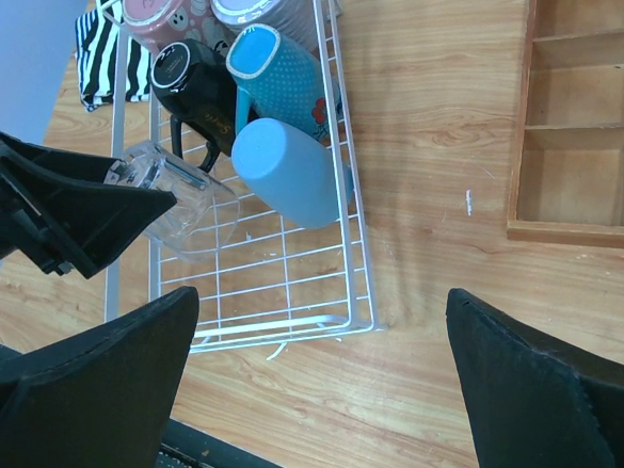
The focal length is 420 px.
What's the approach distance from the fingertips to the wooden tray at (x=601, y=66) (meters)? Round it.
0.29
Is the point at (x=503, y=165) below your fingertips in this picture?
nope
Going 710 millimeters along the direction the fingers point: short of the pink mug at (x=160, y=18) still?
nope
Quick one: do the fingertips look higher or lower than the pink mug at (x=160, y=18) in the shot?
lower
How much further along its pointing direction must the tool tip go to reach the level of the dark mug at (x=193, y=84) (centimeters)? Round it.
27
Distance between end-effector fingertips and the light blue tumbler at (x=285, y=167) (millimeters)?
190
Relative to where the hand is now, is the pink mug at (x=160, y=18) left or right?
left
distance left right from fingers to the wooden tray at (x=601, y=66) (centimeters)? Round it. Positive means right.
25
